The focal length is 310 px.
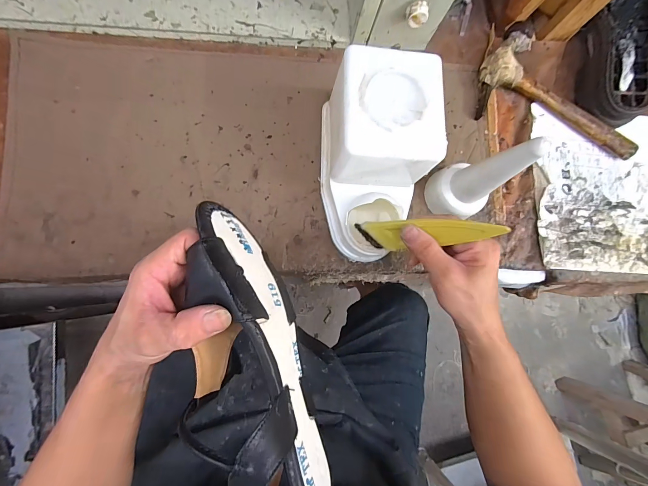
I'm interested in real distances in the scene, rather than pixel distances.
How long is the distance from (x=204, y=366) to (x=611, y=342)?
4.834ft

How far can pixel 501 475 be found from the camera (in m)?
0.328

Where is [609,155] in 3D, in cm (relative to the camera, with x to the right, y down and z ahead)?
(40.6, -12.4, 45.2)

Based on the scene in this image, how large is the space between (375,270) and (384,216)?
0.069m

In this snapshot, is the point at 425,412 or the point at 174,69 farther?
the point at 425,412

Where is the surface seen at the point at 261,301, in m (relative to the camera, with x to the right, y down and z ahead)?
(-0.045, 0.042, 0.225)

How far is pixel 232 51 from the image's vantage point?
1.324ft

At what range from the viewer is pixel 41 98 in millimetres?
355

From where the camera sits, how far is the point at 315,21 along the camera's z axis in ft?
1.369

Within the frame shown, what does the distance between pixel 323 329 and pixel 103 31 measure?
0.906m

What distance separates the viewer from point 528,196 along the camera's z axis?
17.02 inches

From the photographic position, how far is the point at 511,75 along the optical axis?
42.8 centimetres

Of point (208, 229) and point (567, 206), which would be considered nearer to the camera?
point (208, 229)

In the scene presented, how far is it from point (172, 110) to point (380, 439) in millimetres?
536

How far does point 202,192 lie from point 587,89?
54.1cm

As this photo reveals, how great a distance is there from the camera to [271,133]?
0.396 meters

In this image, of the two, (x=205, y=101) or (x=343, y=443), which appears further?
(x=343, y=443)

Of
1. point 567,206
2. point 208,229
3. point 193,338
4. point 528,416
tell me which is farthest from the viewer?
point 567,206

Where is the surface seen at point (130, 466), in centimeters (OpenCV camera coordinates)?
(-17.7, 20.4, 28.3)

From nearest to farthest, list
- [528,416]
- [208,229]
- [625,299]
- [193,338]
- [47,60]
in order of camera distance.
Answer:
[193,338], [208,229], [528,416], [47,60], [625,299]

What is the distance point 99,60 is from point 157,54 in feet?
0.223

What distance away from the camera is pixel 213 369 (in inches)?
9.39

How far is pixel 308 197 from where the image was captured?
391mm
